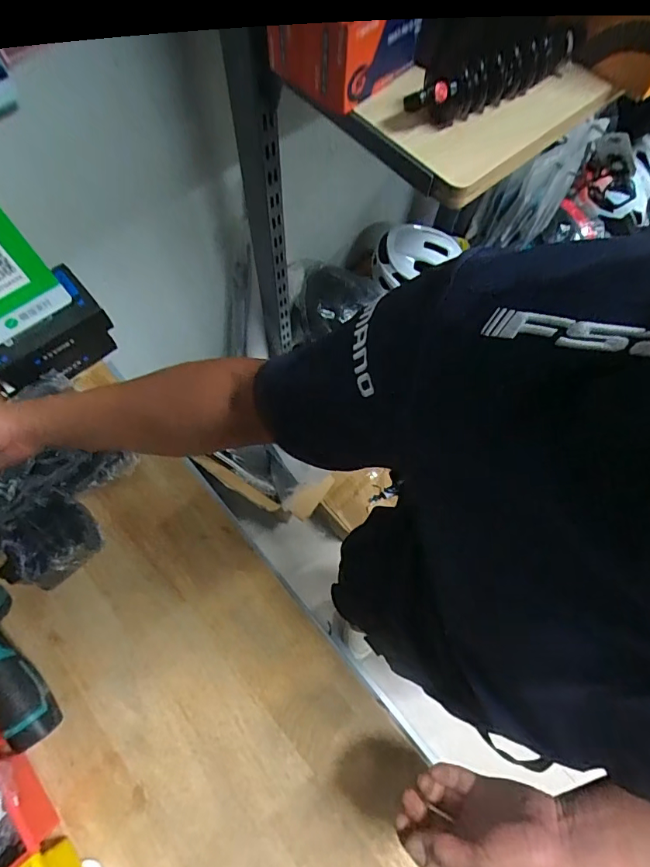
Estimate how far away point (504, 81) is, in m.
0.43
